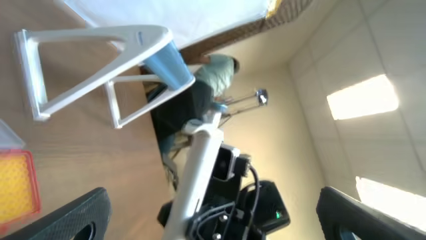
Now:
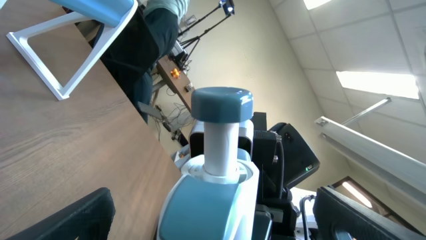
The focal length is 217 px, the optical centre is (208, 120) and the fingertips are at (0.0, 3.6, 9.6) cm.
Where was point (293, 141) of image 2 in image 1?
[271, 194]
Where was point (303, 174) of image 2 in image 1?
[274, 221]
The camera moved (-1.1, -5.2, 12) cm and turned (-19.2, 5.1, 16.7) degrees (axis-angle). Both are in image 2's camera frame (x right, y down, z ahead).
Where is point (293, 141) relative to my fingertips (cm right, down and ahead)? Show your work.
Same point in image 1: (271, 194)
Lens distortion: small
Without the rotation = (271, 194) rotated by (19.2, -5.1, -16.7) degrees = (256, 102)
Disparity in y = 102 - 141 = -39 px
Pixels from centre = 102 - 120 = -18 px
Depth = (focal length · move down - pixels from centre · move ahead) / disparity = (217 · (-5.2) - (-18) · 12) / (-39) = (-1128.4 - (-216)) / (-39) = -912.4 / (-39) = 23.4 cm
Right of the camera = (x - centre x) · depth / focal length = (293 - 208) · 23.4 / 217 = 9.2 cm
Down from the camera = (y - centre y) · depth / focal length = (141 - 120) · 23.4 / 217 = 2.3 cm
From the fingertips = (right, down, depth) - fingertips = (9.2, 2.3, 23.4) - (0.0, 3.6, 9.6) = (9.2, -1.3, 13.8) cm
If I closed now, would that point be between the fingertips? no
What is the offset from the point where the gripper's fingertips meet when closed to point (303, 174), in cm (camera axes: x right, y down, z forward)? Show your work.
Same point in image 1: (274, 221)
Lens distortion: small
Without the rotation = (274, 221) rotated by (19.2, -5.1, -16.7) degrees = (263, 124)
Disparity in y = 124 - 174 = -50 px
Pixels from centre = 124 - 120 = 4 px
Depth = (focal length · move down - pixels from centre · move ahead) / disparity = (217 · (-5.2) - 4 · 12) / (-50) = (-1128.4 - 48) / (-50) = -1176.4 / (-50) = 23.5 cm
Right of the camera = (x - centre x) · depth / focal length = (303 - 208) · 23.5 / 217 = 10.3 cm
Down from the camera = (y - centre y) · depth / focal length = (174 - 120) · 23.5 / 217 = 5.8 cm
From the fingertips = (right, down, depth) - fingertips = (10.3, 5.8, 23.5) - (0.0, 3.6, 9.6) = (10.3, 2.2, 13.9) cm
If I closed now, would that point be between the fingertips? no
